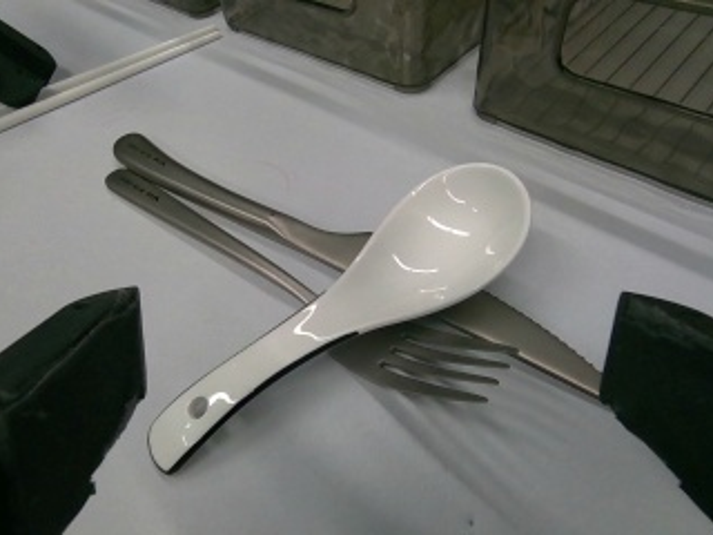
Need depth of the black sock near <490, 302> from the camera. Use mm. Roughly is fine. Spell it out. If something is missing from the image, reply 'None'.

None

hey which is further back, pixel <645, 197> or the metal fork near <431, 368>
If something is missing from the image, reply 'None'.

Pixel <645, 197>.

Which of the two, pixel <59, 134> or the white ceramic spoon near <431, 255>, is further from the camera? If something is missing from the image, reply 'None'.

Pixel <59, 134>.

